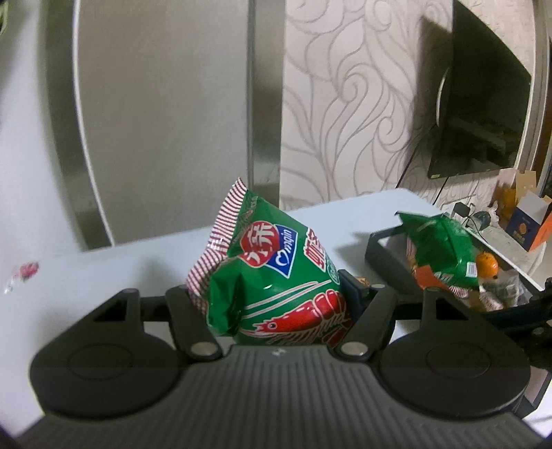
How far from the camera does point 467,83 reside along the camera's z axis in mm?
501

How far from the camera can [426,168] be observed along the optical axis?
0.72 m

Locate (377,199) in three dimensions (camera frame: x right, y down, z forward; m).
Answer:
(0.193, -0.027, 0.480)

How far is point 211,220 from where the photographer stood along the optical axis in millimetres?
464

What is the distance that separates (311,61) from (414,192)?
0.54 meters

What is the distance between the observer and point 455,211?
35.83 inches

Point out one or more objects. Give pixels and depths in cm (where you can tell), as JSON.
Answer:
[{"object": "small candy wrapper", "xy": [26, 270]}, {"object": "dark TV", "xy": [483, 114], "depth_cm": 59.6}, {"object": "cardboard box", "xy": [527, 225]}, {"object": "green shrimp-chip bag", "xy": [272, 272], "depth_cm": 10.1}]

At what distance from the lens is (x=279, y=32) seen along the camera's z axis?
0.33m

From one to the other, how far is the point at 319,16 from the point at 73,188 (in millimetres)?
543

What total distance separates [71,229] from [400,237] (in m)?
0.58

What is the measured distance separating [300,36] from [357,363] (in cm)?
50.5

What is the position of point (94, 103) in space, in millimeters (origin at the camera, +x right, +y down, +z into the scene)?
(-277, -164, 284)

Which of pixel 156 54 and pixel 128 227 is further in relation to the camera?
pixel 128 227

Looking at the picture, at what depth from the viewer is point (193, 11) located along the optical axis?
274 mm

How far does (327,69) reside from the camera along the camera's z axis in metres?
0.45

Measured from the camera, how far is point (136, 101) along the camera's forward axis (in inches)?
12.36

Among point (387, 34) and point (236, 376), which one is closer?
point (236, 376)

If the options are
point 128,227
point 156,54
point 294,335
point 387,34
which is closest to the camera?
point 294,335
